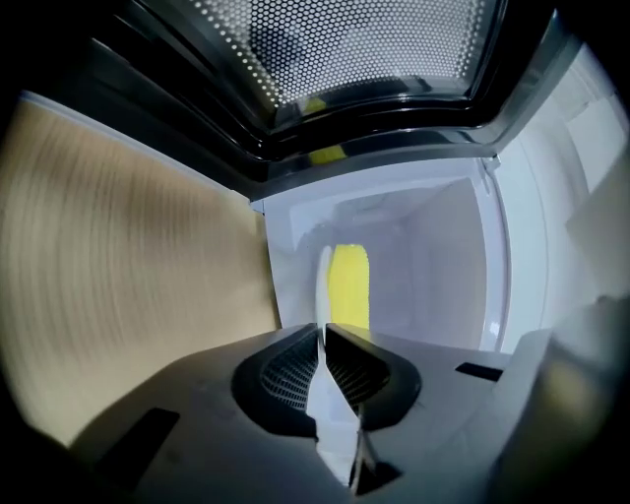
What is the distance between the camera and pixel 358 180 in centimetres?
10.7

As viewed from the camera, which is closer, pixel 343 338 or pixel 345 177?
pixel 343 338

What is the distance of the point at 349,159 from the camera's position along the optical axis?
91mm

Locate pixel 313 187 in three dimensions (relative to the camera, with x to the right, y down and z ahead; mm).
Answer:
(-3, -54, 121)

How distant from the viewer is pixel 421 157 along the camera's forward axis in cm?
8.2

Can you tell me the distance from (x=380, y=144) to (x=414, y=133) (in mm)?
24

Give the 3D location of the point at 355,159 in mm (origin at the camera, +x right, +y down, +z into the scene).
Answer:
(27, -63, 91)

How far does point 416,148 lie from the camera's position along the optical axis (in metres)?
0.08

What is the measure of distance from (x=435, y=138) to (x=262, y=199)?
145 millimetres

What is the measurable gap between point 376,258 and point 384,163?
244mm

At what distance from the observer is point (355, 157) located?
0.09m

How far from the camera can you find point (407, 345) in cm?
6.3

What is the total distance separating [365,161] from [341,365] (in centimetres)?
13.7

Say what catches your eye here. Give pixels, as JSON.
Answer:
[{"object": "yellow corn cob", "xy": [349, 286]}, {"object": "white plate", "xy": [322, 280]}]

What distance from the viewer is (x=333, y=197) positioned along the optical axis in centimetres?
12.9

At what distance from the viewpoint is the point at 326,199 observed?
0.428 ft
